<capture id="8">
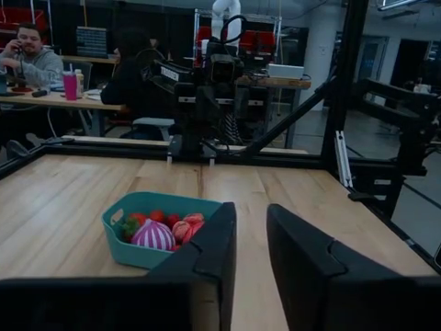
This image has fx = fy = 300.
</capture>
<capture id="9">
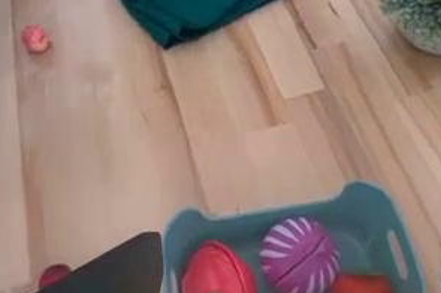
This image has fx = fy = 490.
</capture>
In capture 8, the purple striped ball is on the left.
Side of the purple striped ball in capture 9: right.
